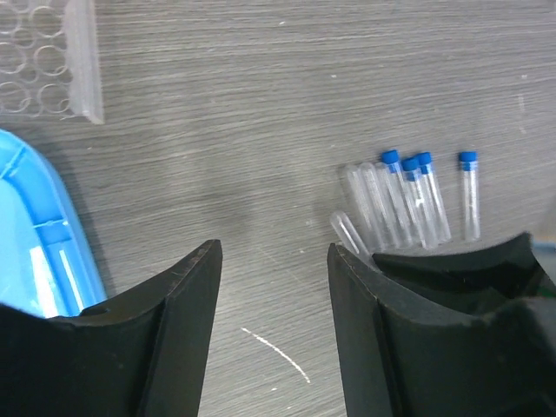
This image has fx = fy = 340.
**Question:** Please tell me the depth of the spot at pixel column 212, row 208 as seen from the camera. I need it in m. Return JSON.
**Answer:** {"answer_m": 0.241}

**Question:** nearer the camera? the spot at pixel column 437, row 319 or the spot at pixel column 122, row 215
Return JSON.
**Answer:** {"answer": "spot at pixel column 437, row 319"}

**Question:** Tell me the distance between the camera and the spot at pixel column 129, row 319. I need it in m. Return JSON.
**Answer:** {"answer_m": 0.063}

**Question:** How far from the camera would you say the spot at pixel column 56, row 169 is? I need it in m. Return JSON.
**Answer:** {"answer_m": 0.207}

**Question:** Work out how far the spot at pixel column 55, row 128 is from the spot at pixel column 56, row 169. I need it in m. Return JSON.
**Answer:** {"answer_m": 0.025}

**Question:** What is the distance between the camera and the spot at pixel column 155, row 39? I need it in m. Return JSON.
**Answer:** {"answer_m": 0.218}

